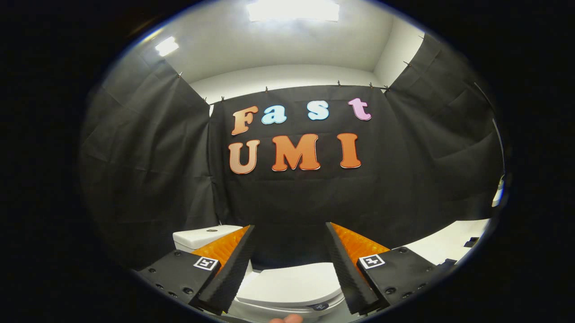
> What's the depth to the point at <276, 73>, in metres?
around 2.218 metres
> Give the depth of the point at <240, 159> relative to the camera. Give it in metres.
around 1.238 metres
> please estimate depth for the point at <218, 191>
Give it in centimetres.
around 119.7 centimetres
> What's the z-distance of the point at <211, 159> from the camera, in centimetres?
around 126.4 centimetres
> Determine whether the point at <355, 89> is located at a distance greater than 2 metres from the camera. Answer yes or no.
no
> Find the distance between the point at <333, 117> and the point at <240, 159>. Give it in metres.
around 0.940 metres
